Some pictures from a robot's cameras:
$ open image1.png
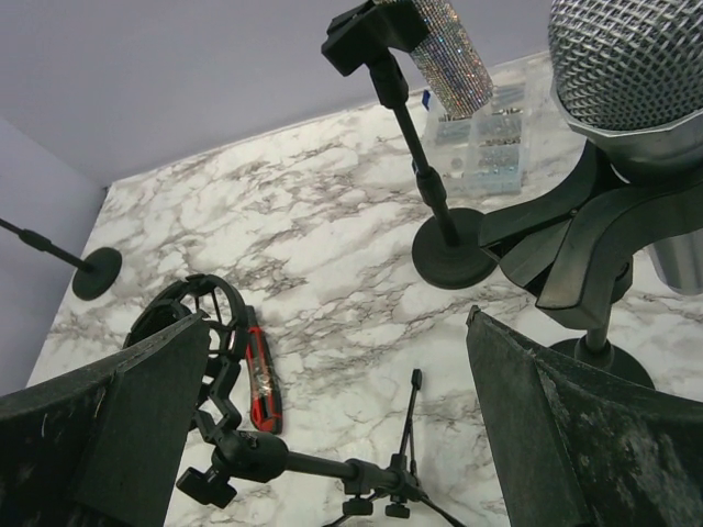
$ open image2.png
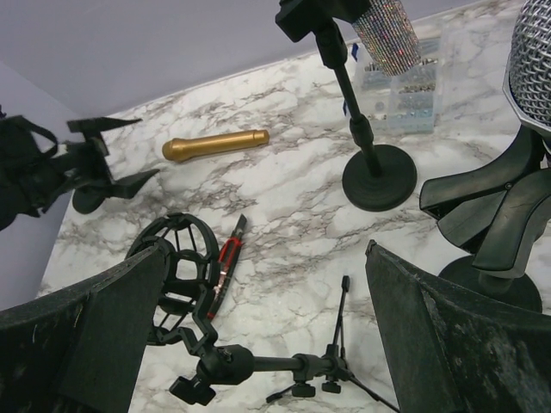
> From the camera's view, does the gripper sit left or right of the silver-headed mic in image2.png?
Left.
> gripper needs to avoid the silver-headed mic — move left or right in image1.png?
Left.
